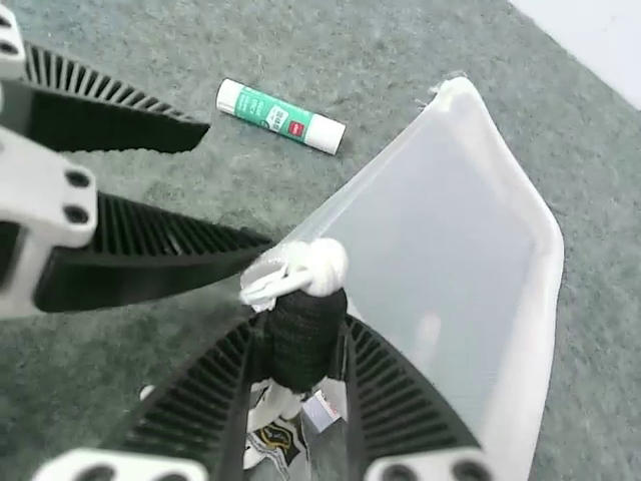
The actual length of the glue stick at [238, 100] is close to 8.5 centimetres.
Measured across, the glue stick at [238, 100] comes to 1.9 centimetres.
